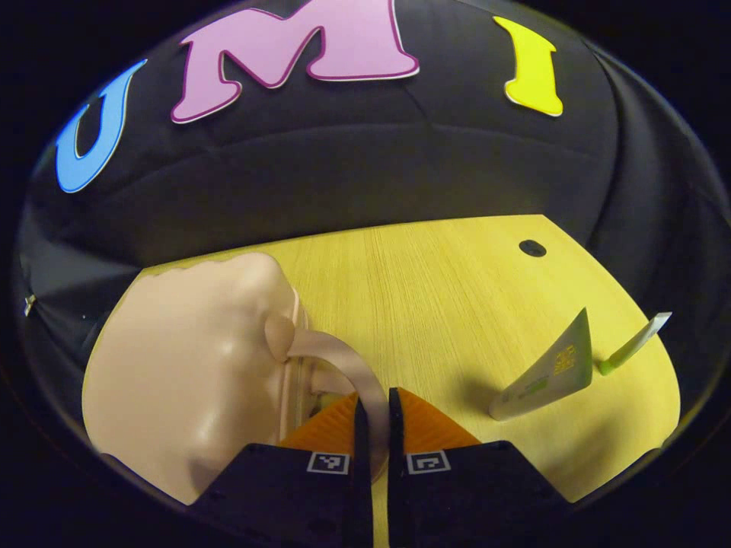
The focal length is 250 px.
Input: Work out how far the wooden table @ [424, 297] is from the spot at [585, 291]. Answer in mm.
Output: 306 mm.
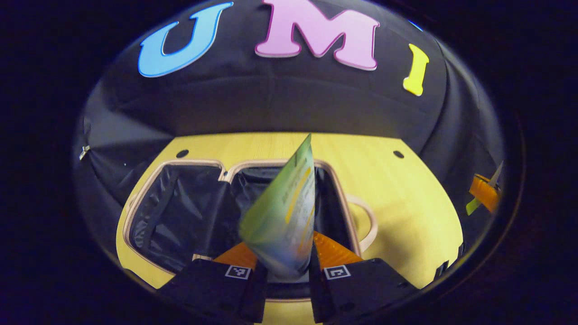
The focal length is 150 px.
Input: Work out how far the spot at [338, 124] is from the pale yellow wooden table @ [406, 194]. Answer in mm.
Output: 362 mm.
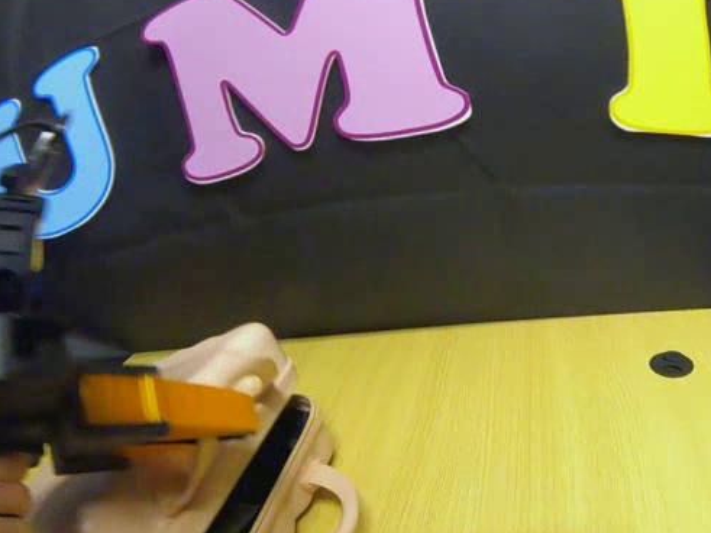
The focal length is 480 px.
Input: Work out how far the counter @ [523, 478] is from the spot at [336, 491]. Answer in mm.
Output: 173 mm.
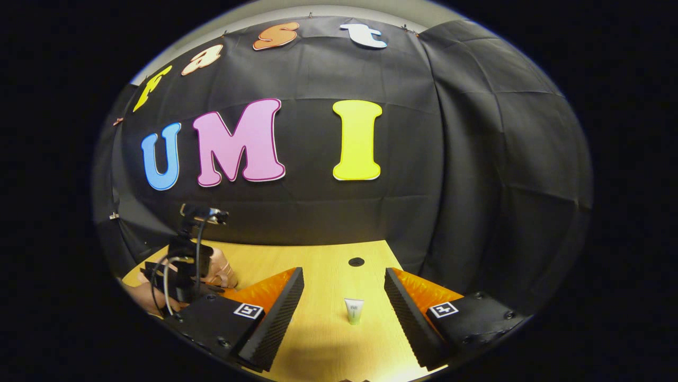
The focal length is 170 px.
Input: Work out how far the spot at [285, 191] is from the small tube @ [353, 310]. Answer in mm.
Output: 449 mm.
